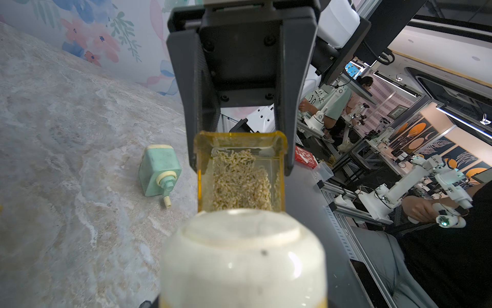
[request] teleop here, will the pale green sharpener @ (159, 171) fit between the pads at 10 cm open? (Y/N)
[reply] Y
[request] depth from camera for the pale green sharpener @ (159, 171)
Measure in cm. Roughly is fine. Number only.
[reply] 30
